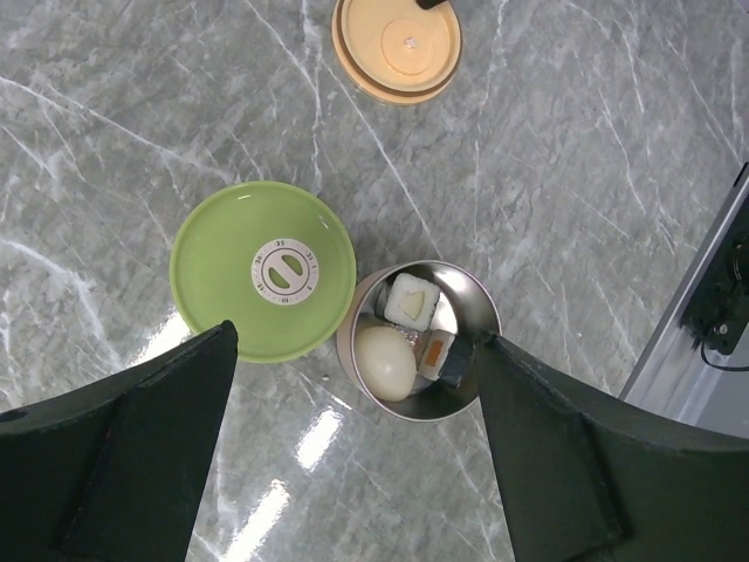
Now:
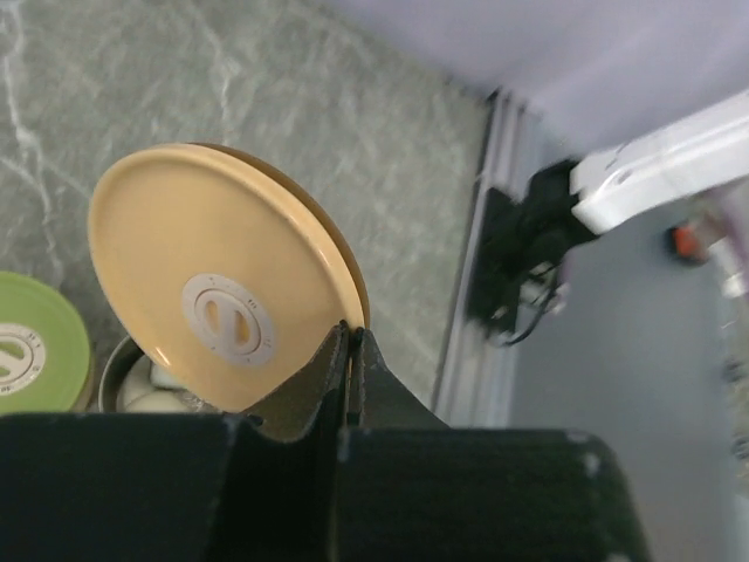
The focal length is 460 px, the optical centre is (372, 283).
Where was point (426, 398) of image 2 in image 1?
[614, 393]
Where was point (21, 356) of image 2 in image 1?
[300, 273]
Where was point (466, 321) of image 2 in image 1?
[678, 326]
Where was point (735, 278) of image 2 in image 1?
out of view
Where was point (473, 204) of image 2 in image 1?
[734, 192]
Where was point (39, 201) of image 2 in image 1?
[311, 103]
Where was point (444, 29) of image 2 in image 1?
out of view
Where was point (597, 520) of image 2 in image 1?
on the gripper
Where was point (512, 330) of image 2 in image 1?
[724, 352]
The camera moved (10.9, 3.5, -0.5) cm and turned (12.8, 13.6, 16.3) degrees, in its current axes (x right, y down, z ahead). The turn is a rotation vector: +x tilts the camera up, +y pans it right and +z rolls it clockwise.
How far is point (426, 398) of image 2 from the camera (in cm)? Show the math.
Match in image 1: (614, 393)
Lens distortion: small
Corrected for the turn = (614, 393) rotated by (-12.8, -13.6, -16.3) degrees = (533, 434)
Parallax in x = 533 - 426 = 107 px
Pixels from centre = 533 - 372 = 161 px
Depth = (focal length * move right - pixels from centre * move ahead) / parallax = (460 * 10.9 - 161 * (-0.5)) / 107 = (5014 - (-80.5)) / 107 = 5094.5 / 107 = 47.6 cm
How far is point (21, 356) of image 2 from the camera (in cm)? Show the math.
Match in image 1: (300, 273)
Lens distortion: small
Corrected for the turn = (300, 273) rotated by (-12.8, -13.6, -16.3) degrees = (195, 419)
Parallax in x = 195 - 21 = 174 px
Pixels from centre = 195 - 372 = -177 px
Depth = (focal length * move right - pixels from centre * move ahead) / parallax = (460 * 10.9 - (-177) * (-0.5)) / 174 = (5014 - 88.5) / 174 = 4925.5 / 174 = 28.3 cm
